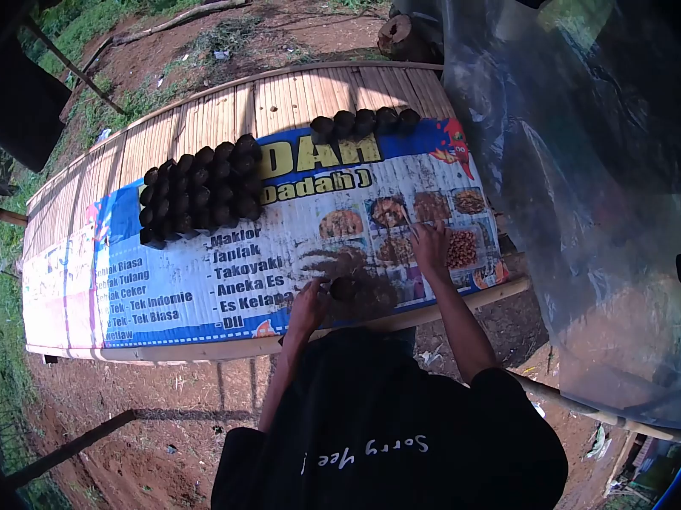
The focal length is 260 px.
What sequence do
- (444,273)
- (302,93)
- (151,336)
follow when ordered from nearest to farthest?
(444,273) → (151,336) → (302,93)

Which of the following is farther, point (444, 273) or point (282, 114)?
point (282, 114)

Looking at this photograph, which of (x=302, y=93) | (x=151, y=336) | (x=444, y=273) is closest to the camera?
(x=444, y=273)

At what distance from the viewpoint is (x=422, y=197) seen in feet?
2.296

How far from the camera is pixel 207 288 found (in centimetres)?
64.9

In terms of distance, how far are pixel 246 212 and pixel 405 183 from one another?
435 millimetres

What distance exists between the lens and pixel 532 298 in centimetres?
148.5

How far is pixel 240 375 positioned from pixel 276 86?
1.484m

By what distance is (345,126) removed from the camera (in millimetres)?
653

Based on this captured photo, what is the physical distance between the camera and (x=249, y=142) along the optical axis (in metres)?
0.633

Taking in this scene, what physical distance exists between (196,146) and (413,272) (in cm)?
76.4

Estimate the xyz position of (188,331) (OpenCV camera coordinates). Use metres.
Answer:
(-0.432, 0.215, 0.628)

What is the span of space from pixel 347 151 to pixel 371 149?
0.239ft

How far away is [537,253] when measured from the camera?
0.816 metres

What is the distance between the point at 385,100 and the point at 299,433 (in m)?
0.887

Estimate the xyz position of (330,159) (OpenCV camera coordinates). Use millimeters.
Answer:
(-29, -267, 697)

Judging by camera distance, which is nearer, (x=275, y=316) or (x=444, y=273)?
(x=444, y=273)

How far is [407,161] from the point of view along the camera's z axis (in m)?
0.709

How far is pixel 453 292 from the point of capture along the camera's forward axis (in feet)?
1.633

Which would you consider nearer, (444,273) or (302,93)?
(444,273)

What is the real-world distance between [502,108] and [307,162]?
73.2 cm

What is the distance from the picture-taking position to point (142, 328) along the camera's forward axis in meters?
0.621

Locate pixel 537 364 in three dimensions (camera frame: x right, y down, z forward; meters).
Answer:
(1.544, 0.856, 1.472)
